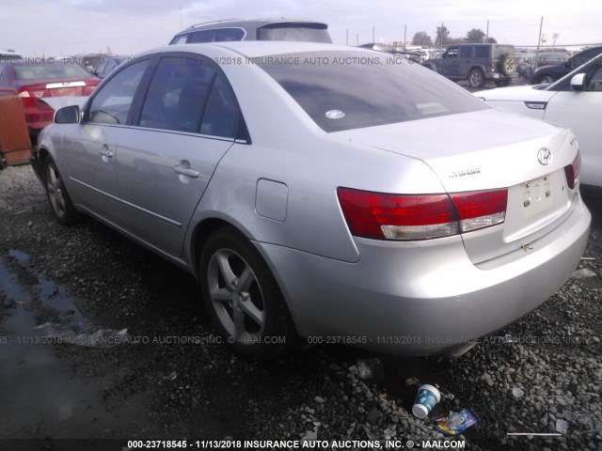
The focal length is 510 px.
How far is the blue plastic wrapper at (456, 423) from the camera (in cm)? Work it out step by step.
Edge pixels: (439, 431), (471, 412)
Real size ≈ 16.3 cm
Size in the image = √((471 - 439)² + (431 - 412)²) = 37 px
Distance from the camera = focal length × real size / size in the image = 510 × 16.3 / 37 = 224.7 cm
